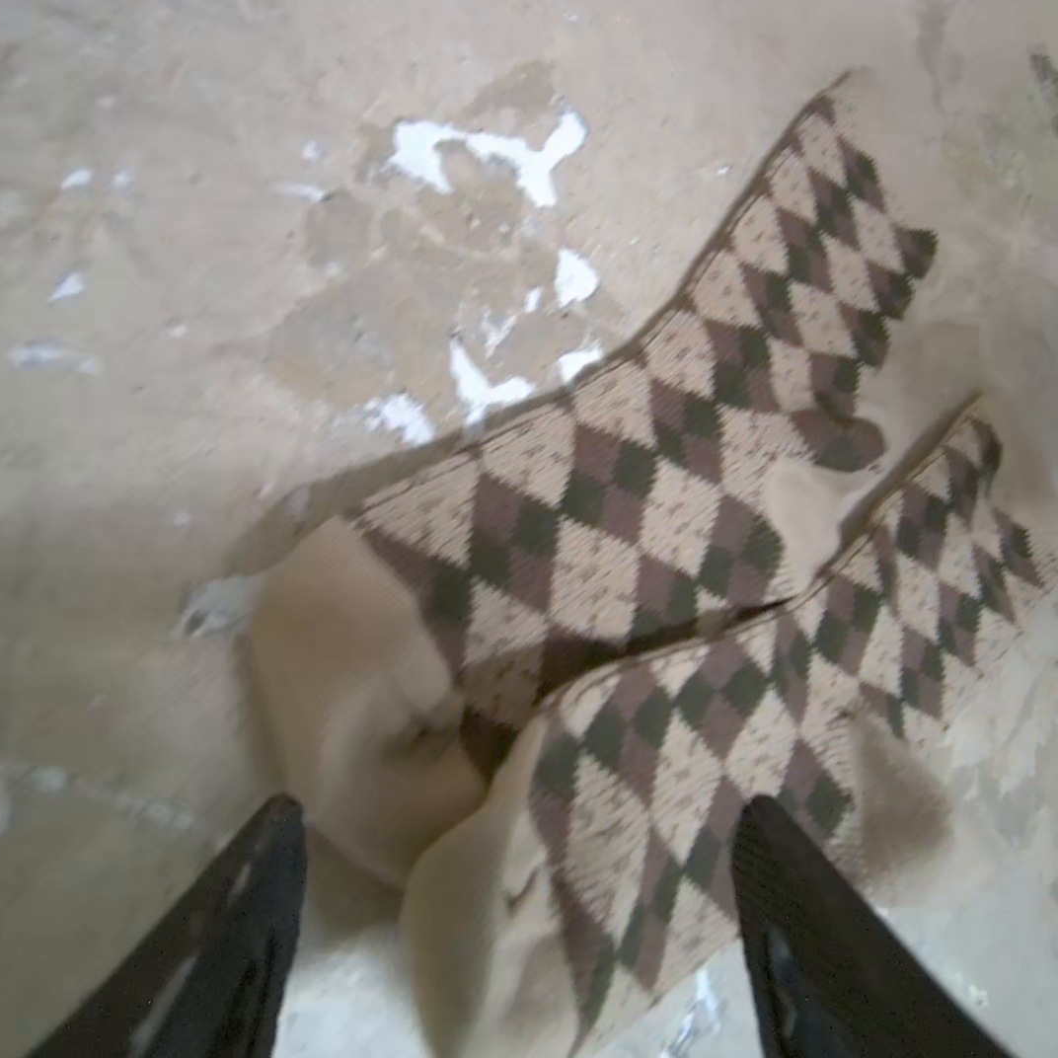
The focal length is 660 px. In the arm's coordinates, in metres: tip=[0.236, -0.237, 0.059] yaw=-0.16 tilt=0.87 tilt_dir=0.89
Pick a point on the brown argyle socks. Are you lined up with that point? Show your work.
Brown argyle socks: at (665, 516)
Spot straight below the gripper: (427, 790)
Error right in the picture ≈ 0.067 m
Error up in the picture ≈ 0.056 m
Picture right, in the arm's axes = (cos(yaw), sin(yaw)) = (cos(-0.16), sin(-0.16)) = (0.987, -0.159)
Picture up, in the arm's axes = (-sin(yaw), cos(yaw)) = (0.159, 0.987)
Move = error right · picture right + error up · picture up = 0.067 · (0.987, -0.159) + 0.056 · (0.159, 0.987) = (0.075, 0.045) m
New position = tip + move = (0.236, -0.237) + (0.075, 0.045) = (0.311, -0.192) m
Length of the move = √(0.075² + 0.045²) = 0.087 m
Lined up (within 0.02 m)? 0.087 ≥ 0.02, so no
